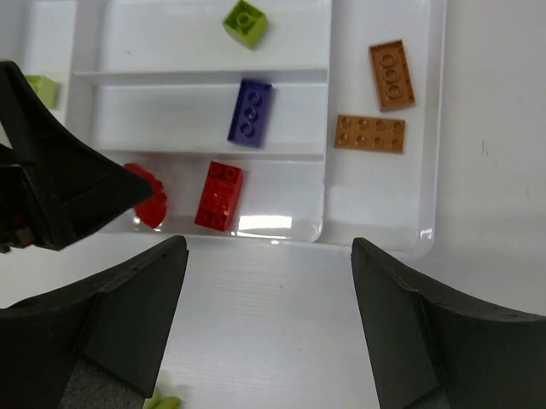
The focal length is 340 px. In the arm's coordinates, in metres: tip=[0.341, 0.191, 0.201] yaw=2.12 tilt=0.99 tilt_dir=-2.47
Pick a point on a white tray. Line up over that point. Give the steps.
White tray: pixel (150, 72)
Where the gripper would land: (308, 242)
Gap right in the image ≈ -0.161 m
Gap up in the image ≈ 0.174 m
Image right, in the arm's axes = (cos(yaw), sin(yaw)) = (cos(2.12), sin(2.12)) = (-0.522, 0.853)
Image up, in the arm's axes = (-sin(yaw), cos(yaw)) = (-0.853, -0.522)
Move = gap right × image right + gap up × image up = -0.161 × (-0.522, 0.853) + 0.174 × (-0.853, -0.522) = (-0.064, -0.228) m
Goal = tip + move = (0.341, 0.191) + (-0.064, -0.228) = (0.277, -0.037) m
Length of the move = √((-0.064)² + (-0.228)²) = 0.237 m
Lined up before the move (within 0.02 m)? 0.237 ≥ 0.02, so no
